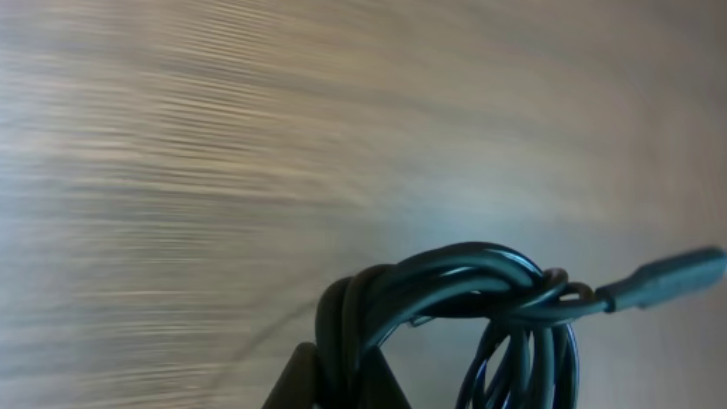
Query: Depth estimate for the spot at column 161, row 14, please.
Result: 19.3 centimeters
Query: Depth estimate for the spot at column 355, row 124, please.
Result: 23.4 centimeters
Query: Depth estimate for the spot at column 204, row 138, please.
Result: 20.3 centimeters
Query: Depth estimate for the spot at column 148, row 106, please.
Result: 19.2 centimeters
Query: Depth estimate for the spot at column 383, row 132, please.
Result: 24.1 centimeters
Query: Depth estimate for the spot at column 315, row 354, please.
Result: 8.8 centimeters
